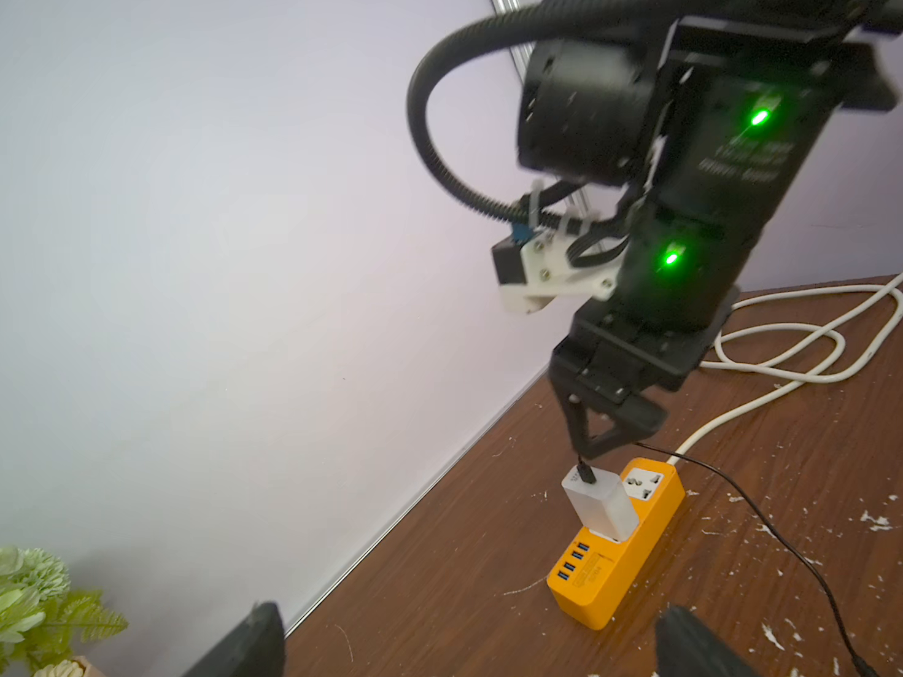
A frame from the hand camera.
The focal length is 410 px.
The gripper's remaining advance to be level with the orange power strip is 17.2cm.
To line the gripper up with the orange power strip, it needs to move 10.2cm right.
